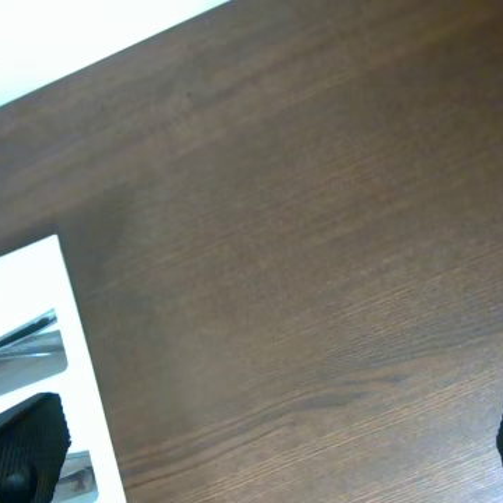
Distance the end effector must still advance to draw level with the slim metal utensil handle?
0.277 metres
Sideways adjustment for the slim metal utensil handle?
left: 0.216 metres
